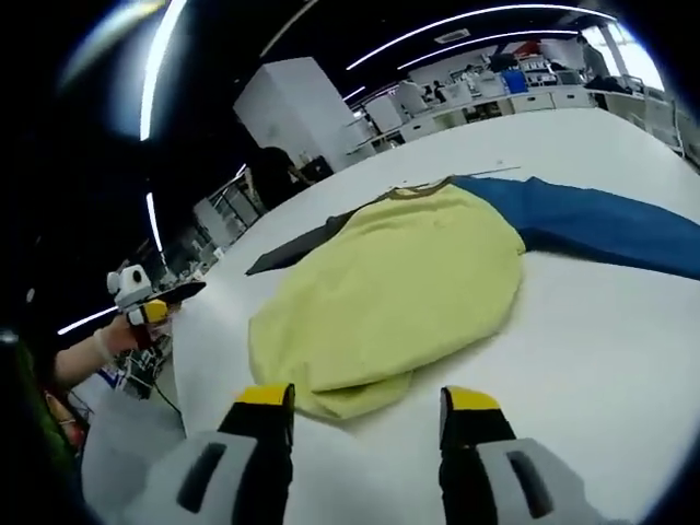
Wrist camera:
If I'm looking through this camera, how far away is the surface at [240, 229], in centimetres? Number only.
528.0
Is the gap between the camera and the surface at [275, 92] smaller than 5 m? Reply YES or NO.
YES
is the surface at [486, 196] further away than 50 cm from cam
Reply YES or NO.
NO
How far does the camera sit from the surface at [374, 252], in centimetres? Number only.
28.0
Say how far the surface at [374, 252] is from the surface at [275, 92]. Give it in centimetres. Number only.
319.8
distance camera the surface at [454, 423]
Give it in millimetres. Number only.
70
